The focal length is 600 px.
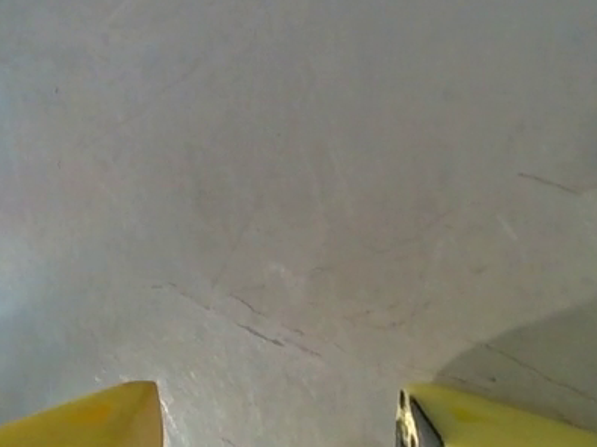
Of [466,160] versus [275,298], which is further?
[275,298]

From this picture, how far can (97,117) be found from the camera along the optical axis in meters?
0.12

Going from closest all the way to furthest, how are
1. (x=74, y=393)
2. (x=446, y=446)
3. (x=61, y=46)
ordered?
(x=446, y=446) → (x=61, y=46) → (x=74, y=393)

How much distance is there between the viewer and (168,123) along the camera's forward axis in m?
0.11

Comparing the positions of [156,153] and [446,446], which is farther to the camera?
[156,153]

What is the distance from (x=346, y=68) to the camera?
86 millimetres

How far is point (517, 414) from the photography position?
79 millimetres

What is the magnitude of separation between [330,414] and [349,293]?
0.02 metres

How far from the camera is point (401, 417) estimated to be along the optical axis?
0.304ft

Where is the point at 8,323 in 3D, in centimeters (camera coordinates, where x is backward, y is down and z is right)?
(-15.6, 2.7, -7.8)

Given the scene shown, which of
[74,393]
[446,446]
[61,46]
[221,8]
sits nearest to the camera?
[446,446]

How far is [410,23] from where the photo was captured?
0.262ft

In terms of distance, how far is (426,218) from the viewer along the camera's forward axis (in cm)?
8.6

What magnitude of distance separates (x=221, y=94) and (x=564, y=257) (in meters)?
0.06

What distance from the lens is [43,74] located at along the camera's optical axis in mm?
124

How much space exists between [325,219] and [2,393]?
0.409ft

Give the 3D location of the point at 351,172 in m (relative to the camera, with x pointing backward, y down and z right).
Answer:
(-0.090, -0.008, 0.008)

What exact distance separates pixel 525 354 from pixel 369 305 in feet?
0.08

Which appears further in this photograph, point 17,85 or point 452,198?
point 17,85

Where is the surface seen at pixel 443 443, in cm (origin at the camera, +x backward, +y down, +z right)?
(-7.2, 2.6, 1.7)

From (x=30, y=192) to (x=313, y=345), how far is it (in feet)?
0.26

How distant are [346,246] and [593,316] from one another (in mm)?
35

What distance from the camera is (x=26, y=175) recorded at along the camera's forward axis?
0.446 ft
